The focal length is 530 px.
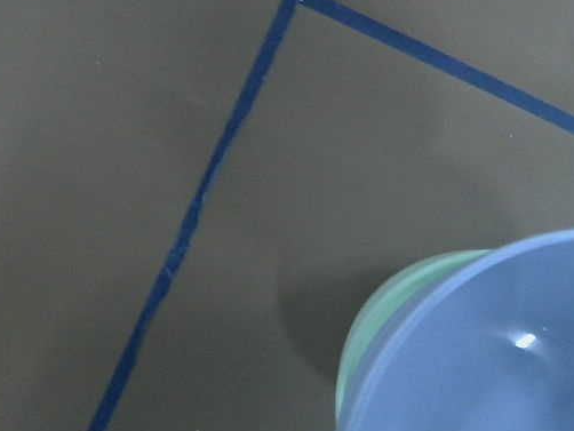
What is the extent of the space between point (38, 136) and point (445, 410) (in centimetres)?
25.0

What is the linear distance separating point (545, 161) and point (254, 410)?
0.23m

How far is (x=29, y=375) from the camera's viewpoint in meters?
0.31

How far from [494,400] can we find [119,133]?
0.758ft

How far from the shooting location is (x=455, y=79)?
0.31 m

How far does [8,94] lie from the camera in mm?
295

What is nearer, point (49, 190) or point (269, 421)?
point (49, 190)

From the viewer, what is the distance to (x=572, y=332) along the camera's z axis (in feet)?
0.68

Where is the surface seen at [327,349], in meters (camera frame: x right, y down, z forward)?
(0.024, 0.080, 0.318)

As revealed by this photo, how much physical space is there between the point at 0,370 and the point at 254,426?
0.15 metres

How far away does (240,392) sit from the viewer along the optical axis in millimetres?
317

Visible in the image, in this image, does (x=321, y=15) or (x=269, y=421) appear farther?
(x=269, y=421)

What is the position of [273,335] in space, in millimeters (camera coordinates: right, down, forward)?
(-8, 71, 315)

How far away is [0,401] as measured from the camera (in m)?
0.31

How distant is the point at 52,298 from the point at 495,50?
0.29m

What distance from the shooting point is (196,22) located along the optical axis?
0.963ft

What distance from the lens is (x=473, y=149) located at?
1.016 ft

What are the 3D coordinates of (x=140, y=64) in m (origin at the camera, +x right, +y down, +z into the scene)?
(-0.082, -0.084, 0.295)

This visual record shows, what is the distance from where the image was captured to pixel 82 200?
30.1cm

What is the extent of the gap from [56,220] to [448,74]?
0.24 m
